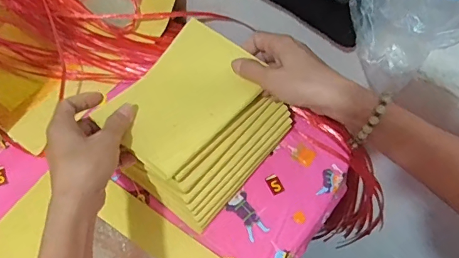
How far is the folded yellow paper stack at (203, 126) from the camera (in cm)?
46.2
